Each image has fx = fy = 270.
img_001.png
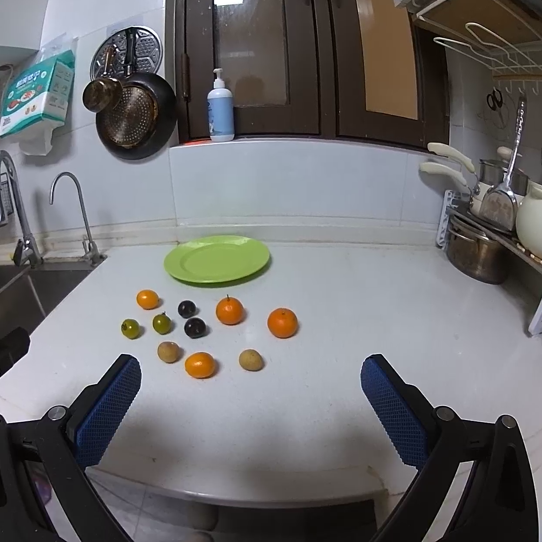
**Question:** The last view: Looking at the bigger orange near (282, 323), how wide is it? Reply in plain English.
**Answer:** Best guess: 4 cm.

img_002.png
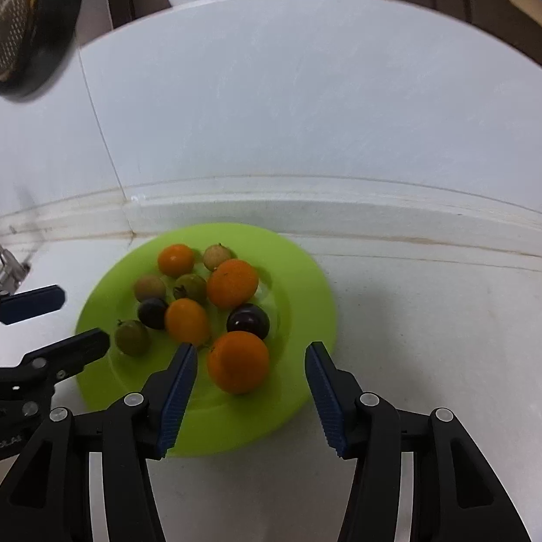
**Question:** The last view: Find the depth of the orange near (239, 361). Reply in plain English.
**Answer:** About 15 cm from the camera.

